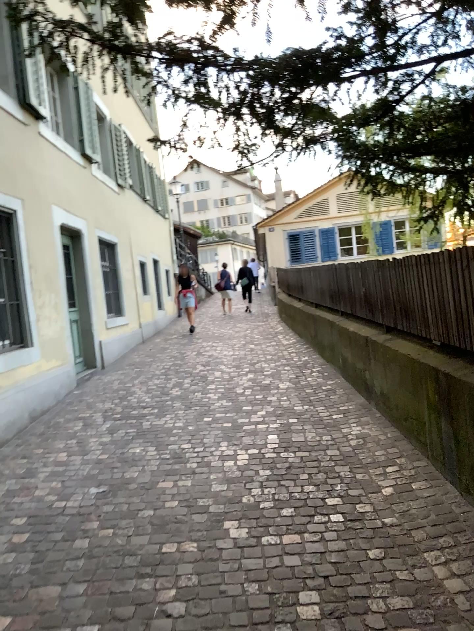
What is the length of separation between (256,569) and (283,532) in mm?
356

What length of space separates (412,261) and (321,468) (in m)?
1.56

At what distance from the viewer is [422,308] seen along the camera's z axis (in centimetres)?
359

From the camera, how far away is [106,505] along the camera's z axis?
3295mm

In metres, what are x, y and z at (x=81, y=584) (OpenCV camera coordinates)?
(-0.73, 1.31, 2.49)

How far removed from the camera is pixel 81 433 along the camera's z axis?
15.6 feet

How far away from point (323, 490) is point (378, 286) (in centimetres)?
193

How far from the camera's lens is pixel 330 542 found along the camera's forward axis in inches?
106

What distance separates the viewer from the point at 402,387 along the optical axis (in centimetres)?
397

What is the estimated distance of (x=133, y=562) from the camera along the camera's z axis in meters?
2.65

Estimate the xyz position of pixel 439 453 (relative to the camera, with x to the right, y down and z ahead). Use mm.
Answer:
(1279, 912, 3301)

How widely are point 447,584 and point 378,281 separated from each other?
2632 mm

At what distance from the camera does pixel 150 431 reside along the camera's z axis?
471 cm

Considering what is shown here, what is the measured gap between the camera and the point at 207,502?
3.24m

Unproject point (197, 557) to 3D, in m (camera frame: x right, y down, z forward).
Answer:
(-0.19, 1.25, 2.64)

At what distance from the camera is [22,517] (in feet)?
10.4

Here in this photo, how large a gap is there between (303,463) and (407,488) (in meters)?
0.78
